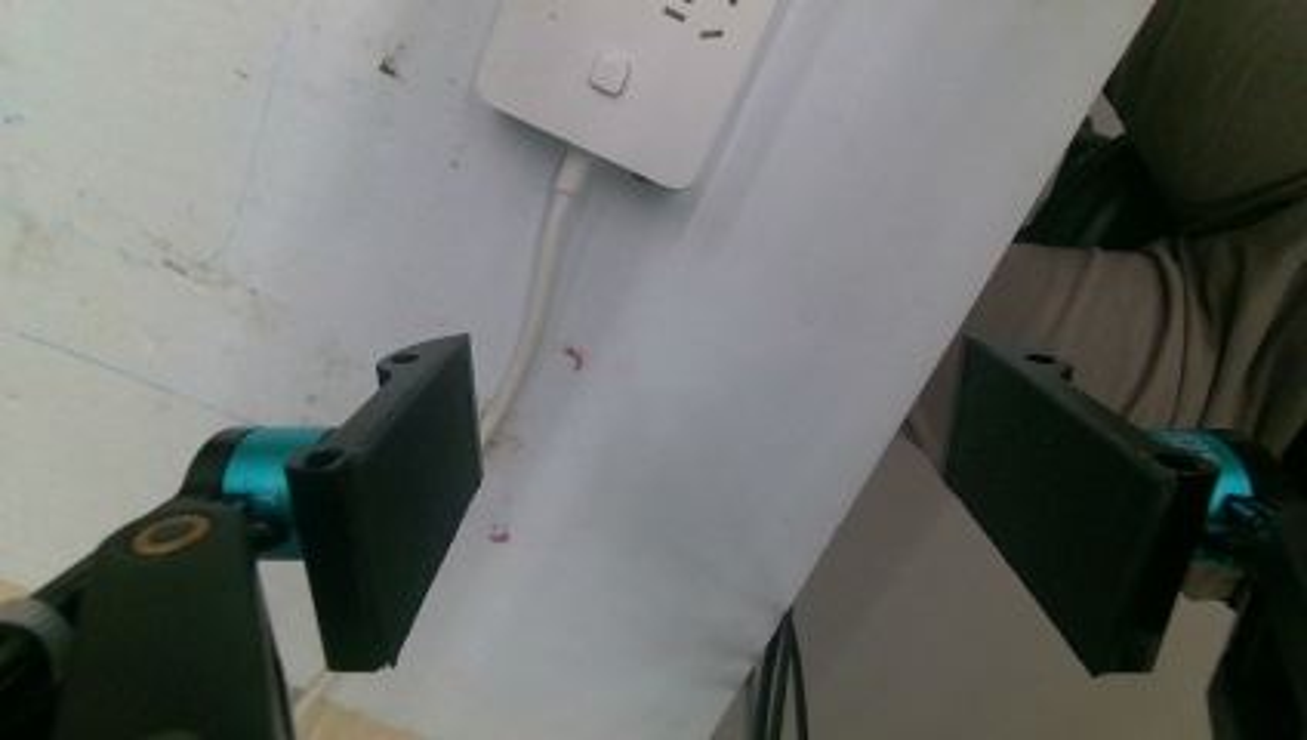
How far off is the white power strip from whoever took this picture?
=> roughly 23.5 centimeters
